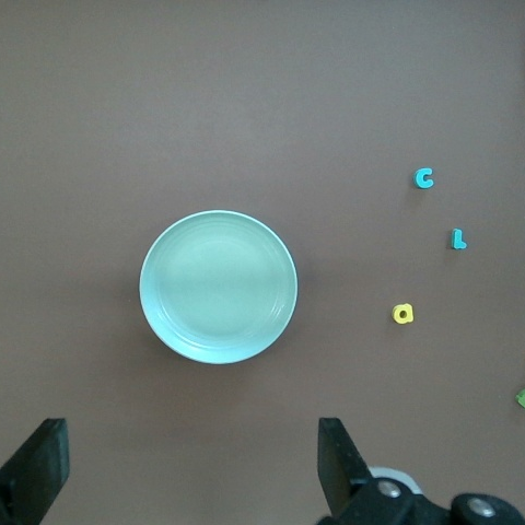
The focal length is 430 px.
the plate near 219,279 left-right offset (m) ... right 0.007
the plate near 219,279 distance along gripper axis (m) ... 0.388
